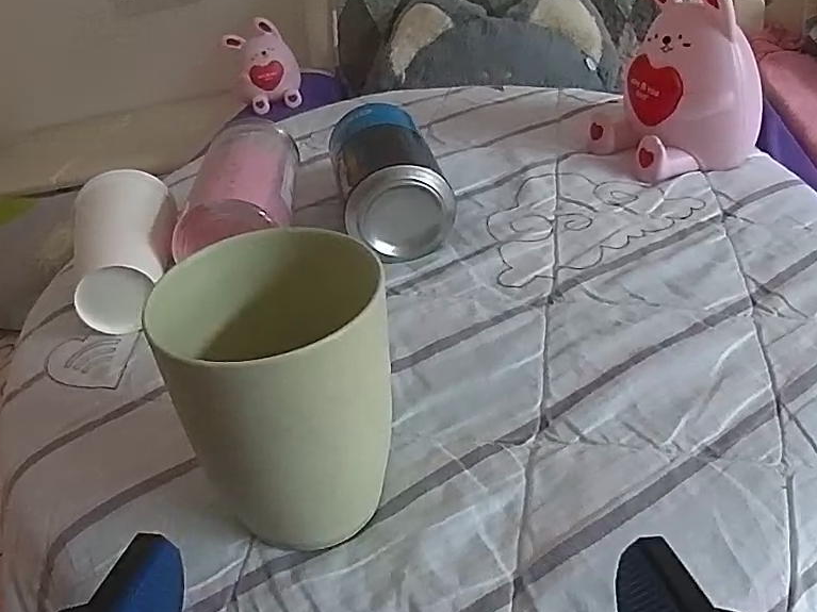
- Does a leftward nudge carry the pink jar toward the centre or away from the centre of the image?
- away from the centre
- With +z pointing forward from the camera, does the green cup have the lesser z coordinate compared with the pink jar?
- yes
